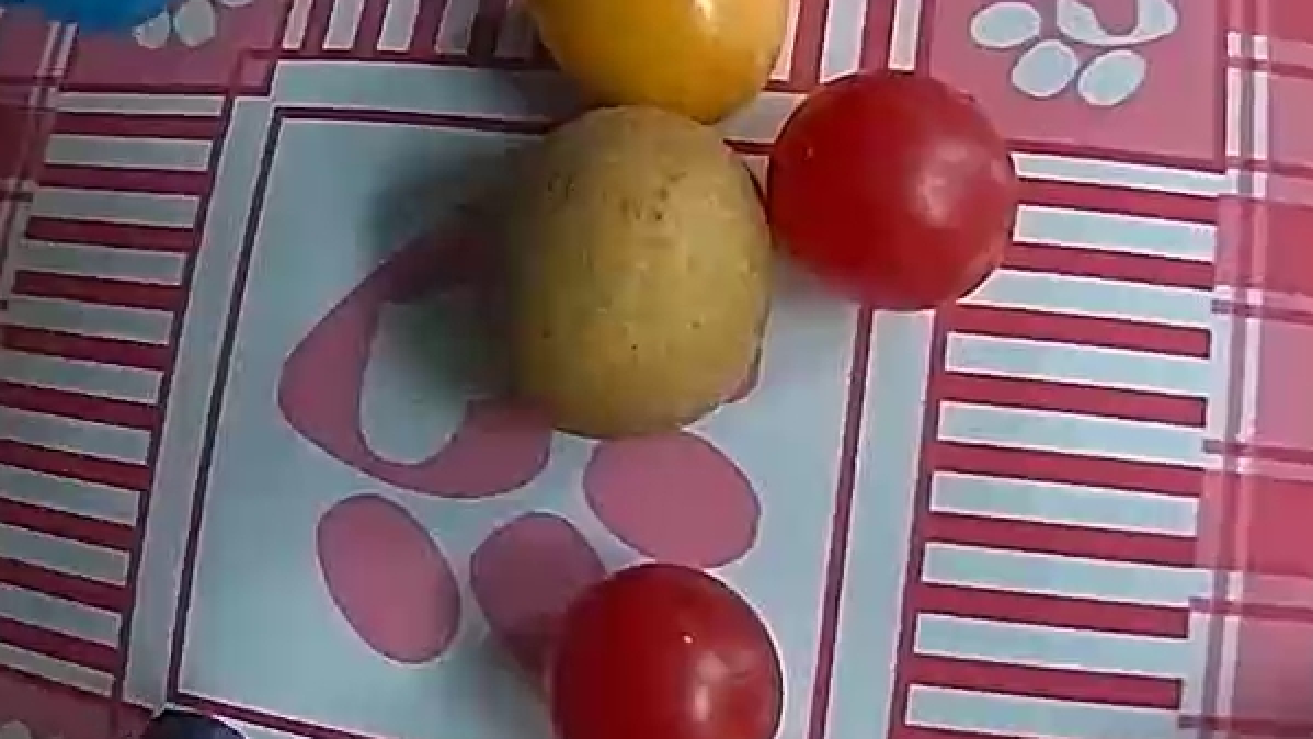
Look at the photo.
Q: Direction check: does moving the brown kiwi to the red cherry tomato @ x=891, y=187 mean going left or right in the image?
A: right
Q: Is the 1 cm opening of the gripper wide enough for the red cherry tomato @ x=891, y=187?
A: no
